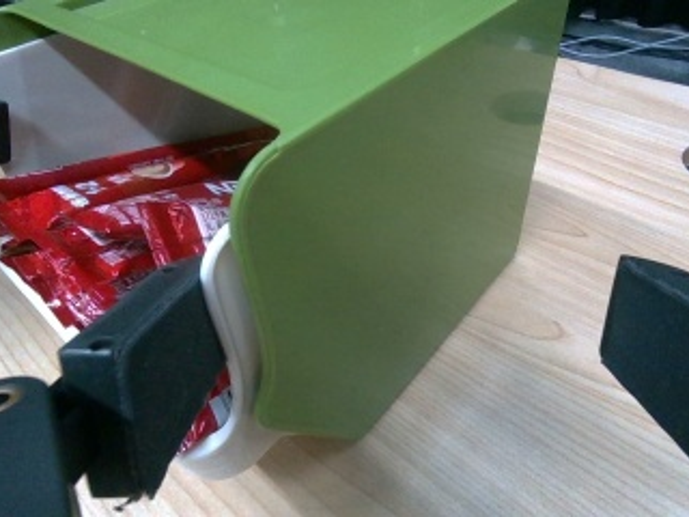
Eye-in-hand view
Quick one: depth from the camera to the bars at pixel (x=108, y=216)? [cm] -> 15.4
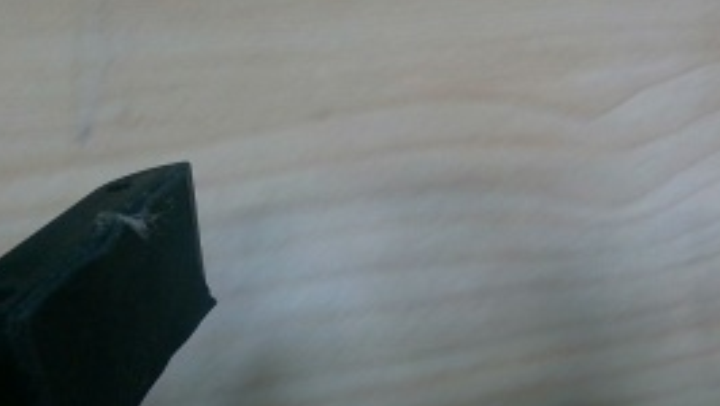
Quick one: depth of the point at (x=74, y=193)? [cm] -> 13.9
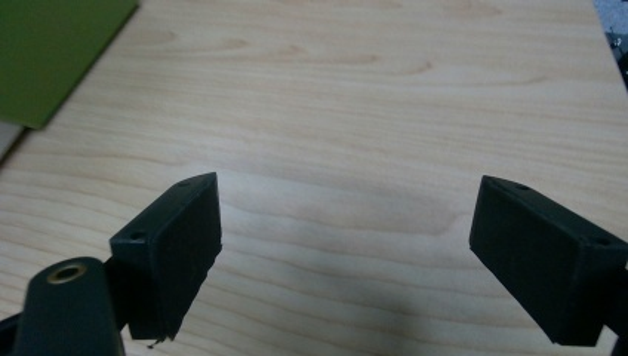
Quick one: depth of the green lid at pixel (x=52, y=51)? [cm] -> 17.1
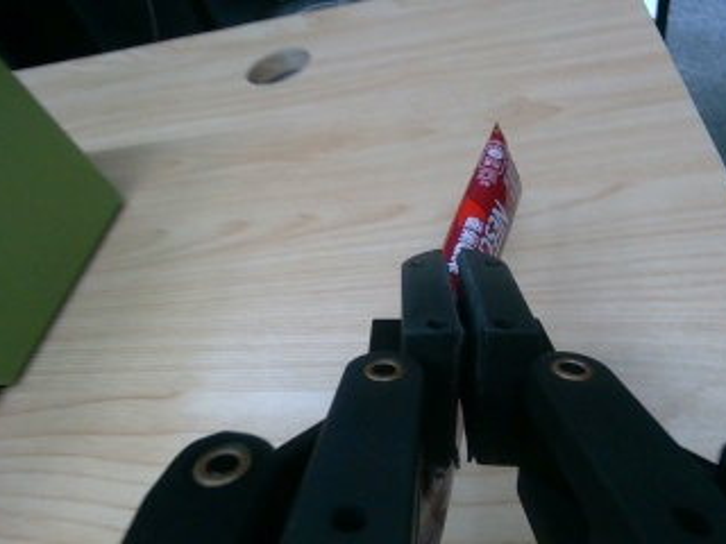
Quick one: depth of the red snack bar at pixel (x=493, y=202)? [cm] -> 15.0
